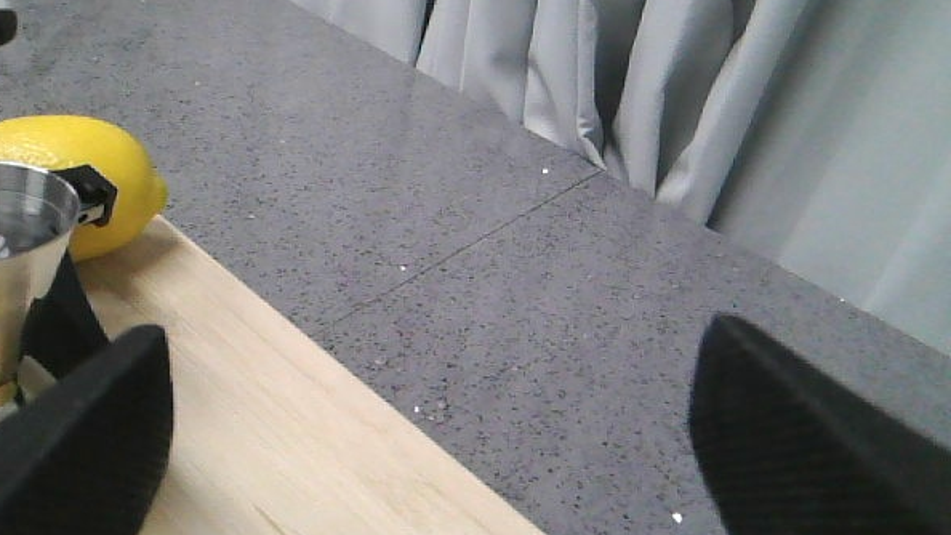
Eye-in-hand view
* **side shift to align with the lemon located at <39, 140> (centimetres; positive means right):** -17
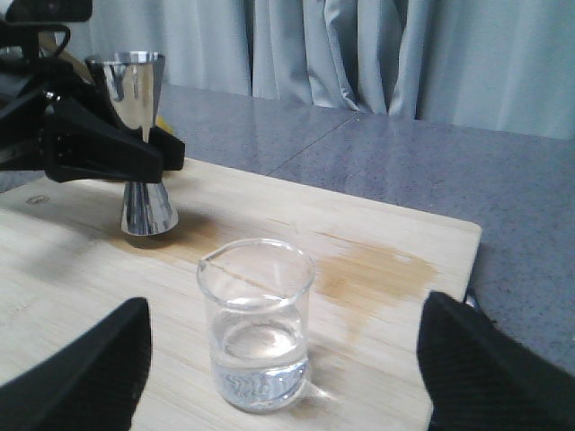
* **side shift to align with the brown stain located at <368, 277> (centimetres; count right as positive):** +5
